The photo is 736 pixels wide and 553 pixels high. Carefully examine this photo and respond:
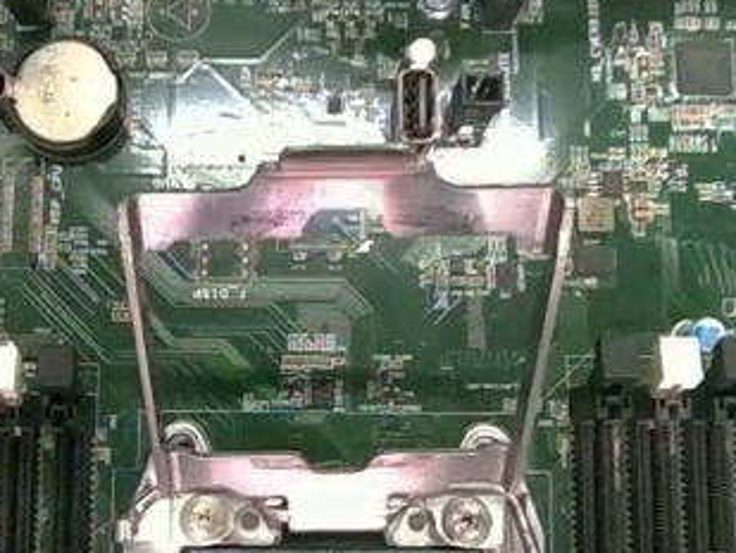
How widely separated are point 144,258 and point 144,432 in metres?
0.033

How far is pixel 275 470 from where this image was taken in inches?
6.56

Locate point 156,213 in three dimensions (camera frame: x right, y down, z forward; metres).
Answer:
(-0.039, -0.012, 0.174)

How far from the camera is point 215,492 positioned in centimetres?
16.4

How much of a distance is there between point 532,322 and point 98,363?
0.081 m

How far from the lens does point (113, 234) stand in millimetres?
176

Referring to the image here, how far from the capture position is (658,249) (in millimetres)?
185

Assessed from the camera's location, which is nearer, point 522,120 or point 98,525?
point 98,525

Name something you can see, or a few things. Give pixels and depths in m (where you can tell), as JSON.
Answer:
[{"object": "cpu cover", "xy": [244, 203]}, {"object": "coin battery", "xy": [63, 89], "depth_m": 0.175}]

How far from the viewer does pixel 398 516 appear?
0.544ft

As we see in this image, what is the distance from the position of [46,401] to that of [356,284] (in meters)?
0.060

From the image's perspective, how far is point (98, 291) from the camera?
0.571 feet

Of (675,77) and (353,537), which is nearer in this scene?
(353,537)

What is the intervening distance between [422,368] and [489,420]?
0.016 metres

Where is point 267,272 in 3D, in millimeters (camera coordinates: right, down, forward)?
(-19, -1, 177)

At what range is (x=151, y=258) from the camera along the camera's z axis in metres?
0.175

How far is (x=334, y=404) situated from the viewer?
173 millimetres
